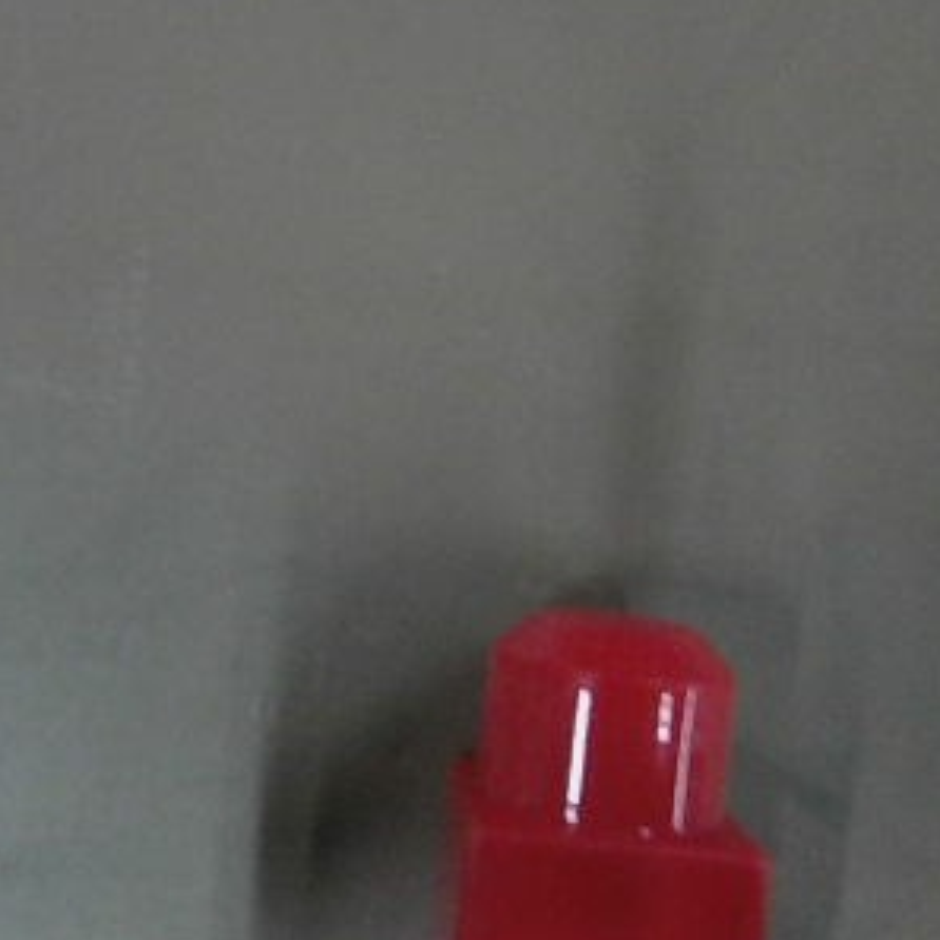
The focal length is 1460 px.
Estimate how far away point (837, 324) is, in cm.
17.3
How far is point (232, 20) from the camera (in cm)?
16.9
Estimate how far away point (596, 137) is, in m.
0.17
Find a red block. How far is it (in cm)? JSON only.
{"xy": [612, 884], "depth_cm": 14.6}
